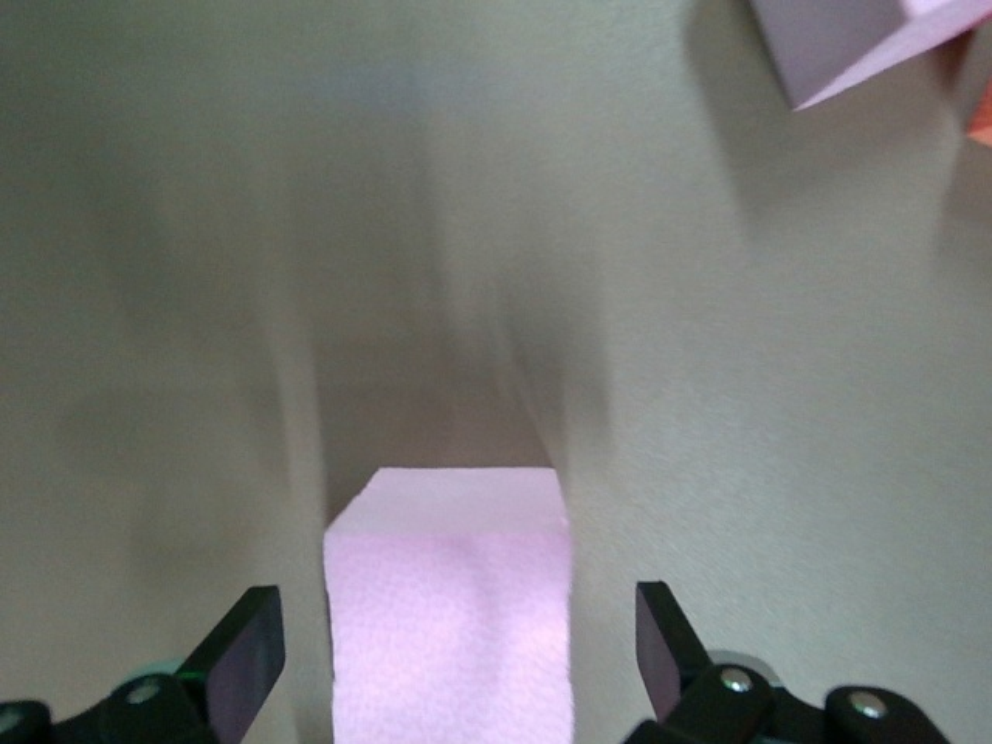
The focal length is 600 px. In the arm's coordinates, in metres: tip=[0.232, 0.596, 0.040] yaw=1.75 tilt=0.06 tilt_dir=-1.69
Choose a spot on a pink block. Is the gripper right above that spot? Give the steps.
Pink block: pixel (450, 561)
Going straight down, the gripper lands at: (459, 592)
Gap right in the image ≈ 0.000 m
Gap up in the image ≈ 0.018 m
Image right, in the arm's axes = (cos(yaw), sin(yaw)) = (cos(1.75), sin(1.75)) = (-0.178, 0.984)
Image up, in the arm's axes = (-sin(yaw), cos(yaw)) = (-0.984, -0.178)
Move = gap right · image right + gap up · image up = 0.000 · (-0.178, 0.984) + 0.018 · (-0.984, -0.178) = (-0.018, -0.003) m
Goal = tip + move = (0.232, 0.596) + (-0.018, -0.003) = (0.214, 0.593) m
Length of the move = √((-0.018)² + (-0.003)²) = 0.018 m
Lined up (within 0.02 m)? 0.018 < 0.02, so yes
